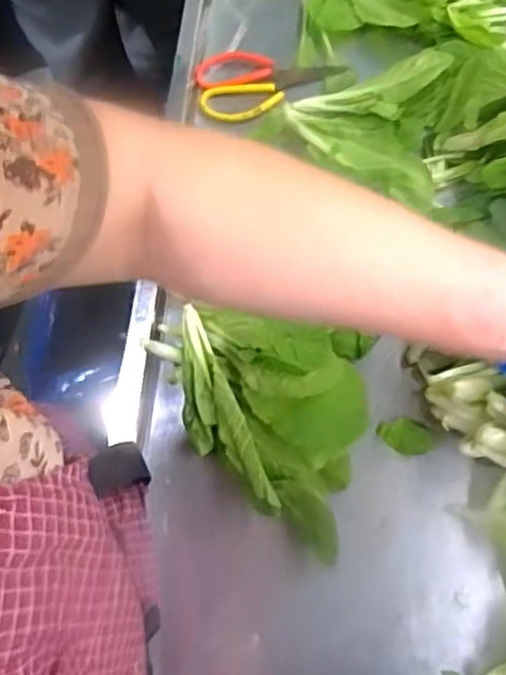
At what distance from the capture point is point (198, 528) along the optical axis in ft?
1.874

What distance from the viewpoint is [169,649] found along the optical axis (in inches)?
21.75

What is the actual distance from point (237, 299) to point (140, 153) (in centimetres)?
9.0

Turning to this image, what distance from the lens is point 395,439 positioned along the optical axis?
56.8cm

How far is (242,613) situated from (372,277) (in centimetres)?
33.2

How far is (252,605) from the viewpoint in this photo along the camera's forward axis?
1.815 ft

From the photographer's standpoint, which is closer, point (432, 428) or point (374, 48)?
point (432, 428)

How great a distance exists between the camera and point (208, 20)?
2.194 ft

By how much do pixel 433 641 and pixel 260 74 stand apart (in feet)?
1.752

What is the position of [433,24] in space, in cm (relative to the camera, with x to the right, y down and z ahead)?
(19.2, -33.3, 63.2)

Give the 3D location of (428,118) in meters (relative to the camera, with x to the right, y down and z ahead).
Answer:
(0.173, -0.217, 0.602)

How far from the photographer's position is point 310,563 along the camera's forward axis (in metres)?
0.552

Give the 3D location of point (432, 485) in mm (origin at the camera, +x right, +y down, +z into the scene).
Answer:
(149, 113, 561)

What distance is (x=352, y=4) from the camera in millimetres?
668

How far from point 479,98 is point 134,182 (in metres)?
0.407

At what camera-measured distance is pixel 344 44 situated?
2.197ft

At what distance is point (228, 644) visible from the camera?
0.549 m

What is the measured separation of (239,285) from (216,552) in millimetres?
299

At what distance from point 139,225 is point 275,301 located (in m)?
0.079
